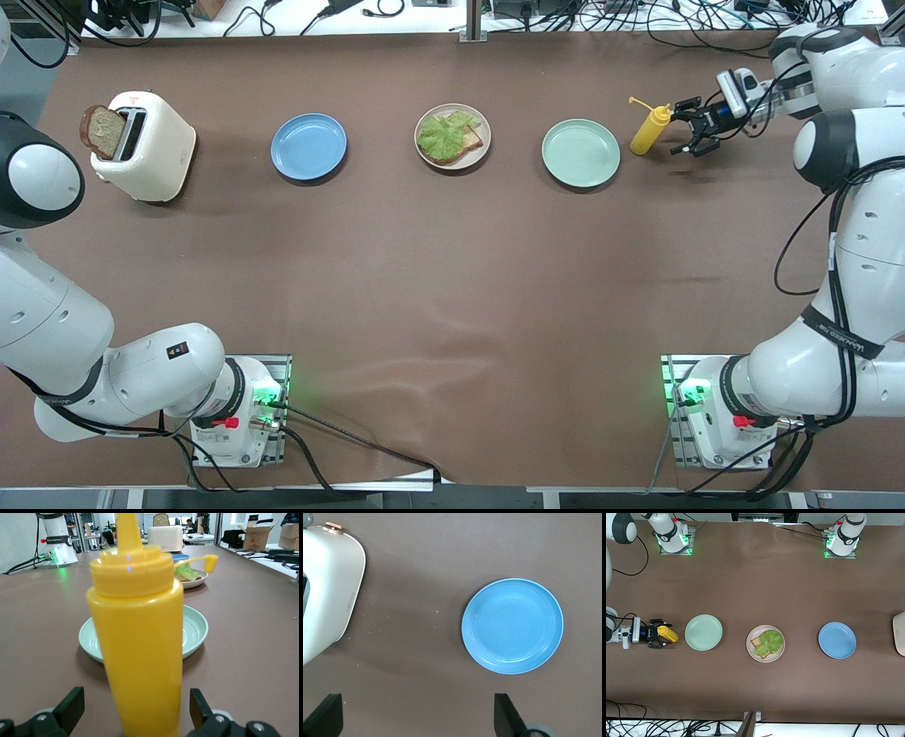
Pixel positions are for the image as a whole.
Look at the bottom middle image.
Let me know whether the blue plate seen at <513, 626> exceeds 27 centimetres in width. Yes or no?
no
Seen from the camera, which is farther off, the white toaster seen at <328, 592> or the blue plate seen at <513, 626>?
The blue plate is deeper.
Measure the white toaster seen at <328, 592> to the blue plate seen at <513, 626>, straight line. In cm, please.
Close to 35.8 centimetres.
